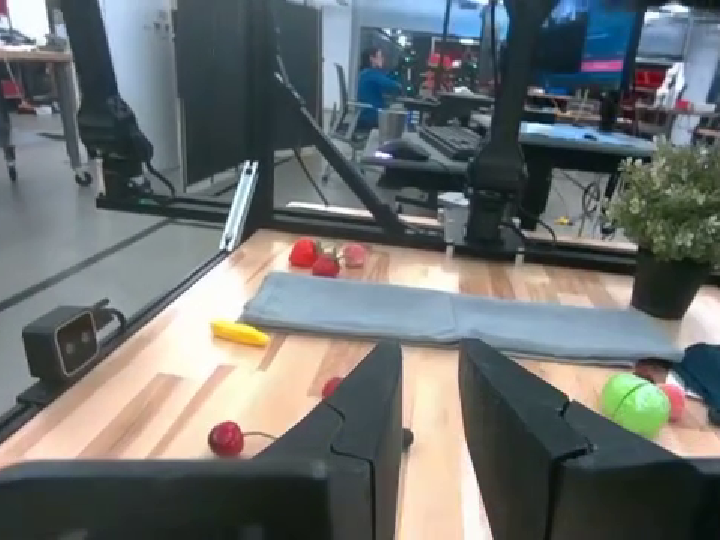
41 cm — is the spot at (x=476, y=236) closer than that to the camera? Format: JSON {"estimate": false}
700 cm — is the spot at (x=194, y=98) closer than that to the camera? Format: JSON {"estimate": true}
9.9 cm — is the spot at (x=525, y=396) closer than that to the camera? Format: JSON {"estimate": true}
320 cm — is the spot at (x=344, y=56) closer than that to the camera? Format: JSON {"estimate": false}
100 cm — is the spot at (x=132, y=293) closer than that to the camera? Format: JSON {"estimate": false}
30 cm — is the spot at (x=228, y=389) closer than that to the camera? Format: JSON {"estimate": false}
